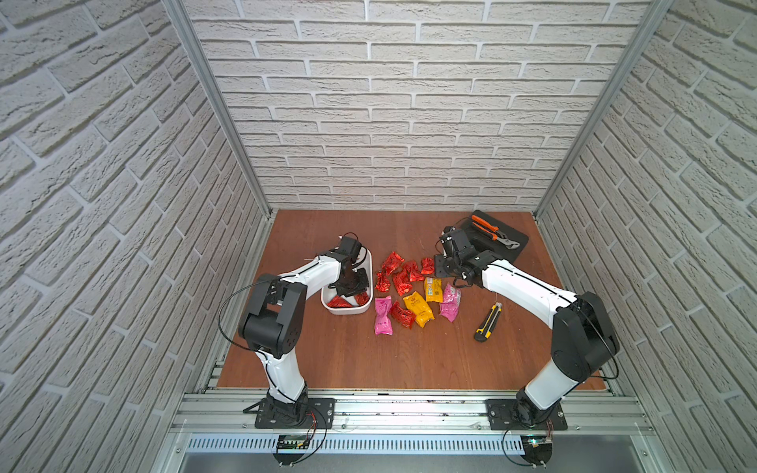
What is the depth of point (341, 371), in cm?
82.8
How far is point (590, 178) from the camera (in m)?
0.961
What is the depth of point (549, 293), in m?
0.516
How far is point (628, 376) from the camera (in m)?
0.811
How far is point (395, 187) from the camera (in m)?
1.173
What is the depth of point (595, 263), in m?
0.929
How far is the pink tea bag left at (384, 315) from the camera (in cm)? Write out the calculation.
Opposite edges: (384, 296), (384, 334)
True size ≈ 11.5 cm
Size in pixels = 334 - 296 = 38 px
Focal length ≈ 290 px
Depth = focal length * true size / size in pixels = 290 * 11.5 / 38 = 87.8 cm
